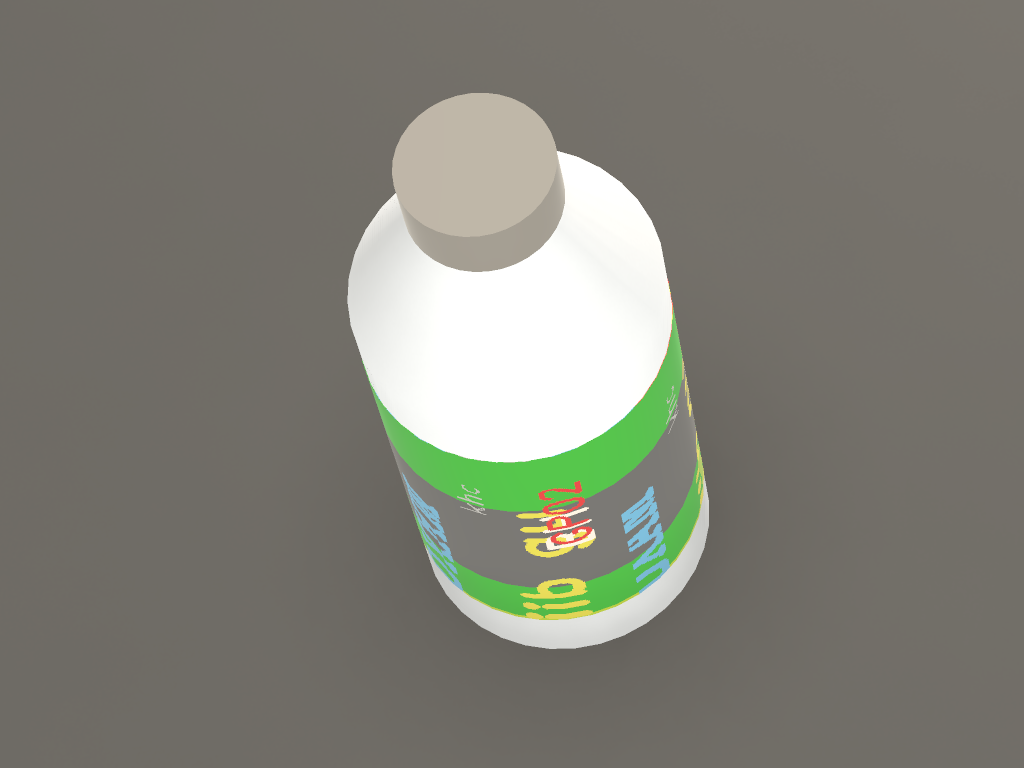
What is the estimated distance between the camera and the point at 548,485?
0.786 meters

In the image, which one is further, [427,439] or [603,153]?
[603,153]

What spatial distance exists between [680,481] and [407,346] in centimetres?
8.5

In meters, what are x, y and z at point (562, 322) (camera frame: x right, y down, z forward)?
(0.009, -0.011, 0.754)

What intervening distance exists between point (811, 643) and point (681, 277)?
0.301ft

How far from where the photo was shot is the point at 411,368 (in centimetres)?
76.4

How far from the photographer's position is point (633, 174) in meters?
0.905

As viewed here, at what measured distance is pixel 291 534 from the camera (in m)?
0.874

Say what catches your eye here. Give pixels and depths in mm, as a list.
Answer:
- bottle (530, 378): 758 mm

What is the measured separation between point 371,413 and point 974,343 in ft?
0.427

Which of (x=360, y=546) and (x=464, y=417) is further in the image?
(x=360, y=546)

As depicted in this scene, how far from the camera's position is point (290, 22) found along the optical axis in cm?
93.4

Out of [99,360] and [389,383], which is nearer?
[389,383]

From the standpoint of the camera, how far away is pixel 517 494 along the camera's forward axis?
78.9 centimetres

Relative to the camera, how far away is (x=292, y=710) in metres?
0.855

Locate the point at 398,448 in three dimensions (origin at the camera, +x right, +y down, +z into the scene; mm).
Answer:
(-22, 13, 801)

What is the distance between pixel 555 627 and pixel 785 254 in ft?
0.341

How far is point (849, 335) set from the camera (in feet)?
2.886
